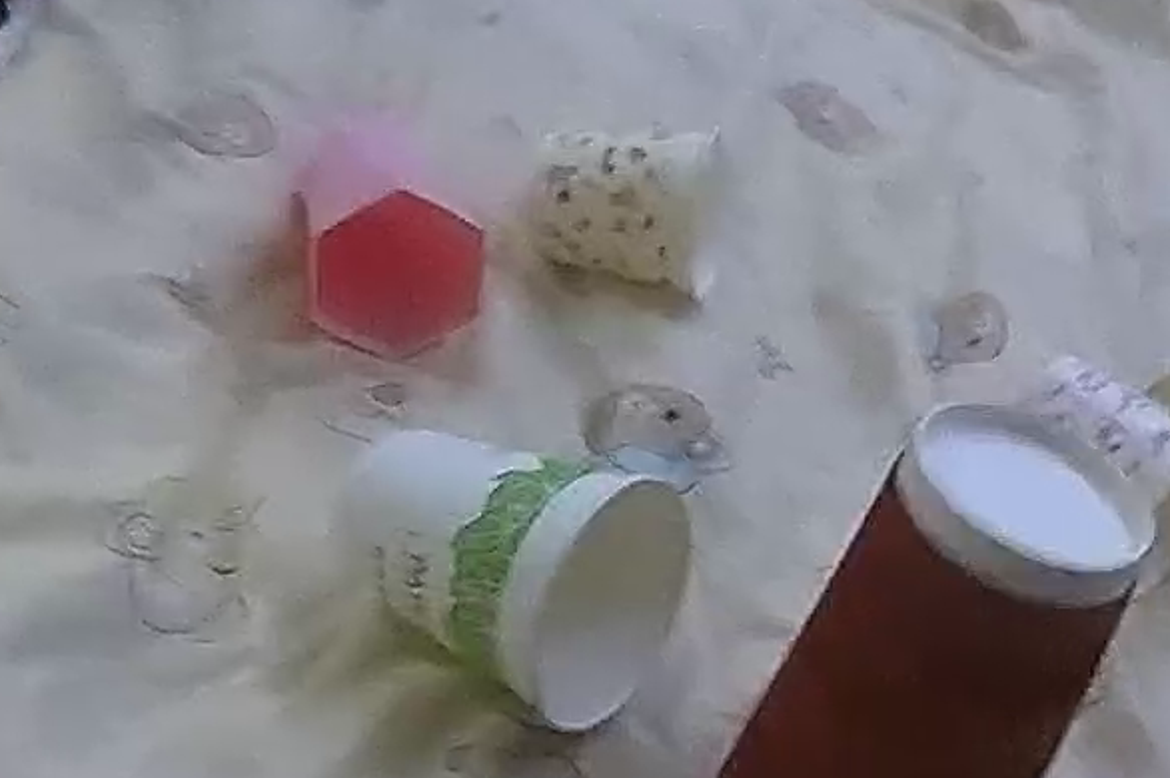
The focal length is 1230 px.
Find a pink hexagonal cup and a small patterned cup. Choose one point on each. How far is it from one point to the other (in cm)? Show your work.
Pink hexagonal cup: at (390, 246), depth: about 42.4 cm
Small patterned cup: at (629, 206), depth: about 45.7 cm
Offset in the image plane: about 9.4 cm
Depth offset = 45.7 - 42.4 = 3.3 cm
Straight-line distance = sqrt(offset in the image plane^2 + depth offset^2) = sqrt(9.4^2 + 3.3^2) = 10.0 cm
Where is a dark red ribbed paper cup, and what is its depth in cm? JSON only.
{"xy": [919, 705], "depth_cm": 24.8}
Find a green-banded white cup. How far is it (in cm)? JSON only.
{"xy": [520, 575], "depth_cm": 30.0}
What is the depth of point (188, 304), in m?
0.431
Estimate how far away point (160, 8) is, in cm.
56.3
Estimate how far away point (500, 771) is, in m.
0.323
